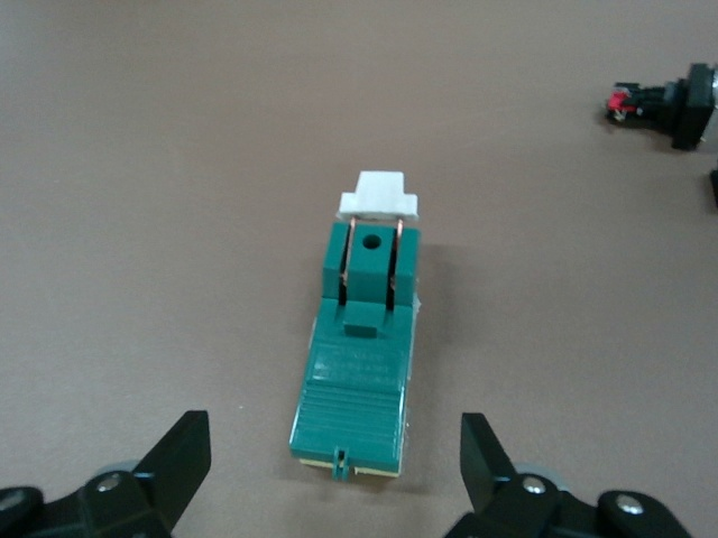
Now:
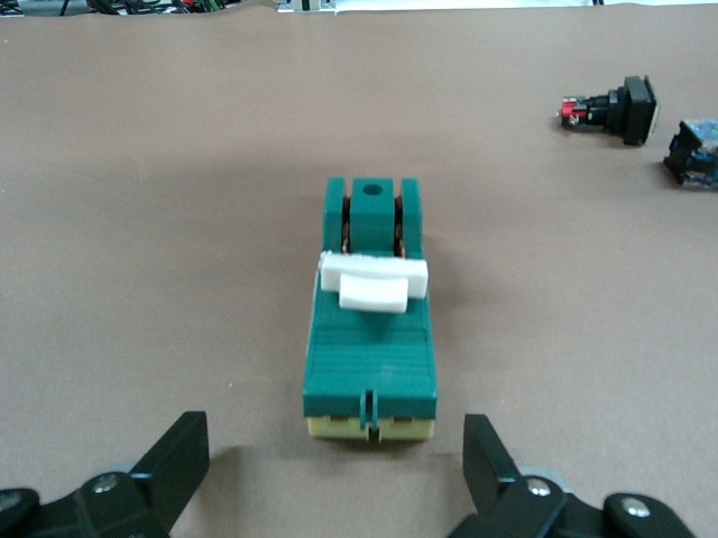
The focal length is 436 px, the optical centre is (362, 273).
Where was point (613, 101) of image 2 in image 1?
[668, 97]
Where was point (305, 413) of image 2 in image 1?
[292, 455]
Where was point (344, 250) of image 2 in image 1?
[340, 302]
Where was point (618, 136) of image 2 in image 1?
[668, 135]
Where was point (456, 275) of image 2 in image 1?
[452, 308]
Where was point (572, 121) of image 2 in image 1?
[618, 117]
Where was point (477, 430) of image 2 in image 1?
on the gripper
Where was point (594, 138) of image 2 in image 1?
[639, 136]
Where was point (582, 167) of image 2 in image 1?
[615, 178]
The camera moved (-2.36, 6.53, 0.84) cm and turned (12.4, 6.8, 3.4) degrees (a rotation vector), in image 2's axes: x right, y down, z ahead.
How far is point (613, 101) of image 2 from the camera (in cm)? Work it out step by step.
Match in image 1: (668, 97)
Lens distortion: small
Without the rotation = (668, 97) rotated by (-12.4, -6.8, -3.4) degrees = (574, 193)
Disparity in y = 193 - 101 = 92 px
Pixels from centre = 193 - 273 = -80 px
Depth = (focal length * move down - pixels from centre * move ahead) / disparity = (436 * 6.53 - (-80) * 0.84) / 92 = (2847.08 - (-67.2)) / 92 = 2914.28 / 92 = 31.7 cm
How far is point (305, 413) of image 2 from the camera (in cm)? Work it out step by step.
Match in image 1: (292, 455)
Lens distortion: small
Without the rotation = (292, 455) rotated by (-12.4, -6.8, -3.4) degrees = (240, 593)
Disparity in y = 593 - 413 = 180 px
Pixels from centre = 593 - 273 = 320 px
Depth = (focal length * move down - pixels from centre * move ahead) / disparity = (436 * 6.53 - 320 * 0.84) / 180 = (2847.08 - 268.8) / 180 = 2578.28 / 180 = 14.3 cm
